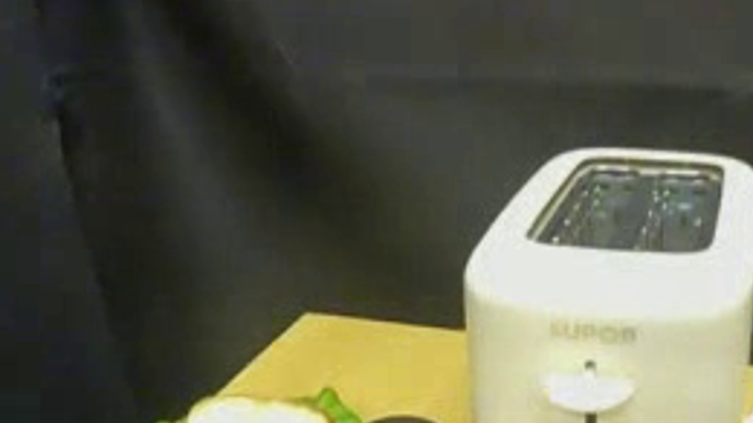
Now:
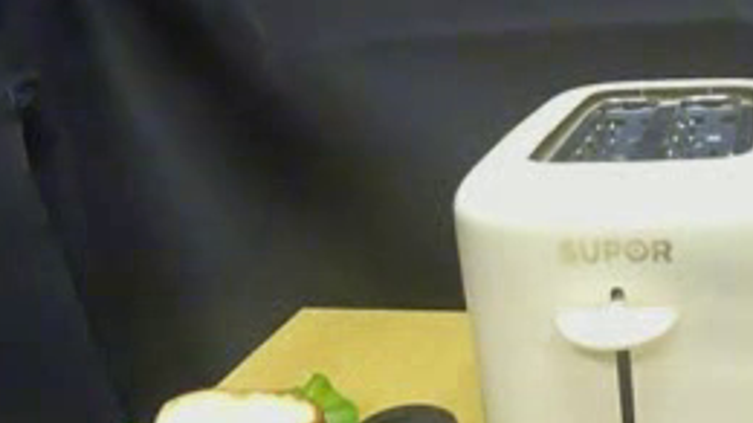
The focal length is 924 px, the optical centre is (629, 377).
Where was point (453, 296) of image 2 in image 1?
[448, 326]
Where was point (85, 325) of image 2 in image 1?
[104, 317]
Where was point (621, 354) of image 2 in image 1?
[589, 414]
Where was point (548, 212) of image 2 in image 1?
[540, 294]
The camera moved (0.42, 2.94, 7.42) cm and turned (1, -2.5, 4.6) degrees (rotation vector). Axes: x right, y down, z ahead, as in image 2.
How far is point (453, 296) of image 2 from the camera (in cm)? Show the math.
Match in image 1: (448, 326)
Lens distortion: too large to triangulate
Depth by eye ≈ 62.5 cm
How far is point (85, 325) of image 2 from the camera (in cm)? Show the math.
Match in image 1: (104, 317)
Lens distortion: too large to triangulate
Depth by eye ≈ 62.9 cm
